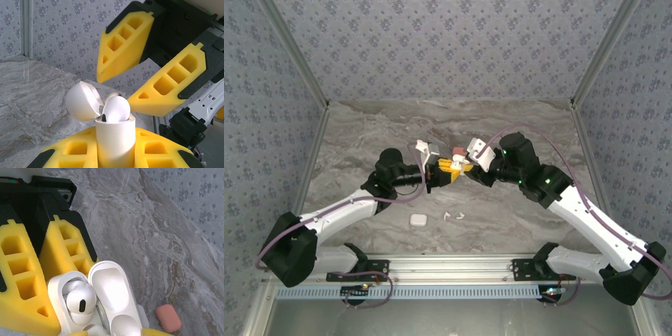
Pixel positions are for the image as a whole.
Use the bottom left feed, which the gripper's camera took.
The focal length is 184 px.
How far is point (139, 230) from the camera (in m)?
0.55
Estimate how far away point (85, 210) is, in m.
0.55
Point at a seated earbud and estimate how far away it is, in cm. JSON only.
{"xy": [79, 302], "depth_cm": 8.7}
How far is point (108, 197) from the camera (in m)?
0.61
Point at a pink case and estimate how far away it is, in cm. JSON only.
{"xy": [168, 318], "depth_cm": 39.6}
